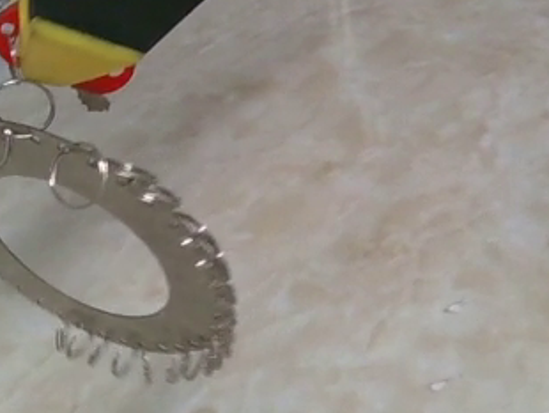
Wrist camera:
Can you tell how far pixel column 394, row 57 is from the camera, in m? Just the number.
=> 0.598
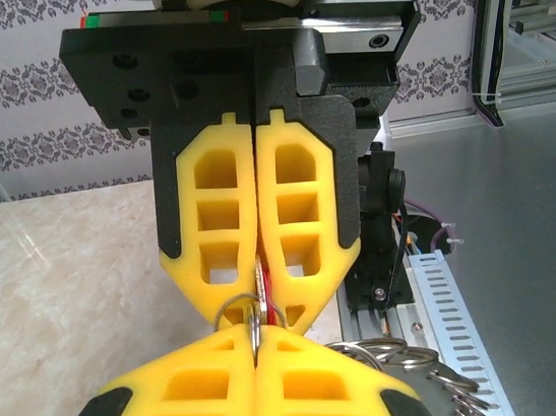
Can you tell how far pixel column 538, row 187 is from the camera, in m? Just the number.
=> 0.551
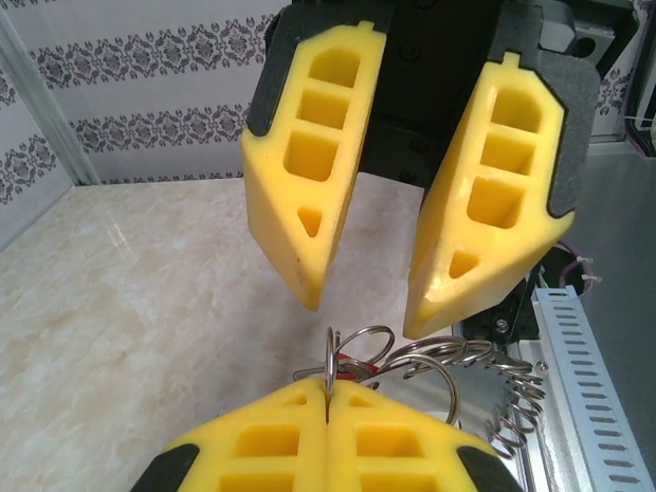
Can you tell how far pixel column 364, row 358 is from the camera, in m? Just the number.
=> 0.414
